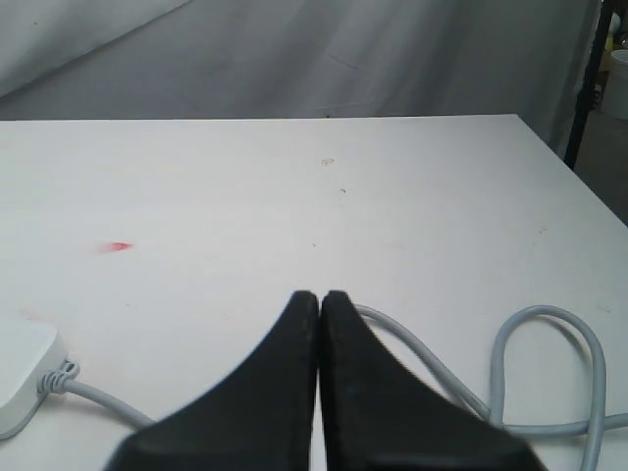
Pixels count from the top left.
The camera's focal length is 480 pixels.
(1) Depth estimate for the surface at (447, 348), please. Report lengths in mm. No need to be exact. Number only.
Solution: 340
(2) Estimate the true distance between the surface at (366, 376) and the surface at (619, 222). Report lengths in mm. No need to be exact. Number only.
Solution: 492
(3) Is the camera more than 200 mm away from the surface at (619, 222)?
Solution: Yes
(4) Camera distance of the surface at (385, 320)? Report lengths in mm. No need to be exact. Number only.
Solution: 352
